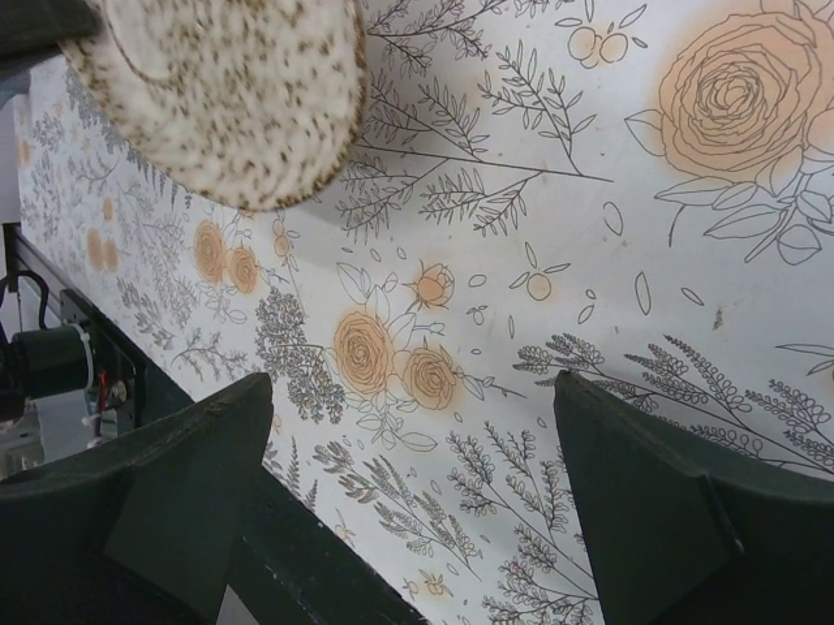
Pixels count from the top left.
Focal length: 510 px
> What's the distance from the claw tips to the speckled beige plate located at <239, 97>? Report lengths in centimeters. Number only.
11.3
